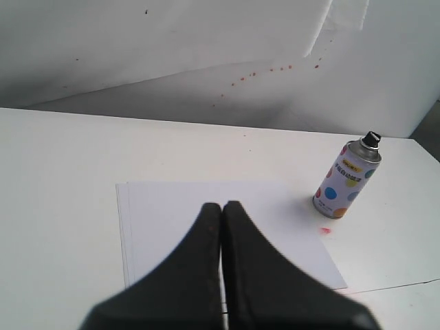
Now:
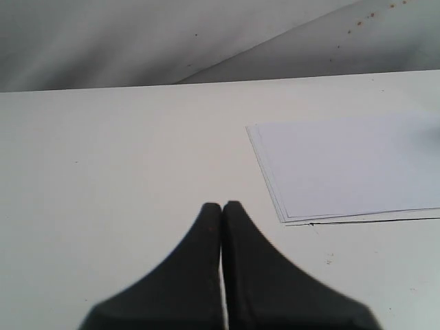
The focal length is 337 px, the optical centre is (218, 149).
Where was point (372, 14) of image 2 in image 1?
[254, 74]
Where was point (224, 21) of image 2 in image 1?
[111, 52]
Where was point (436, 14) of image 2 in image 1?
[304, 83]
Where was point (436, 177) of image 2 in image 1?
hidden
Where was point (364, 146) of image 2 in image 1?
hidden
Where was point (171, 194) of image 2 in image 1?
[15, 279]
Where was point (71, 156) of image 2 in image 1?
out of view
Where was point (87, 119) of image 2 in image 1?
out of view
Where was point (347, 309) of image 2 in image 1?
on the gripper
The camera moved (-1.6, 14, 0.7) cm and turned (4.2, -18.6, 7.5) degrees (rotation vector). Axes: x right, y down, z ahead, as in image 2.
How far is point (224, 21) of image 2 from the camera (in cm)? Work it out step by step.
Same point in image 1: (111, 52)
Lens distortion: small
Without the rotation = (111, 52) rotated by (-4.2, 18.6, -7.5) degrees = (215, 89)
Shift in y = 89 - 21 = 68 px
Pixels from centre = 89 - 149 = -60 px
Depth = (focal length * move down - pixels from centre * move ahead) / shift = (337 * 14 - (-60) * 0.7) / 68 = (4718 - (-42)) / 68 = 4760 / 68 = 70.0 cm
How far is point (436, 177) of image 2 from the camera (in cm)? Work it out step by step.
Same point in image 1: hidden, so can't triangulate
Estimated depth: about 42.7 cm
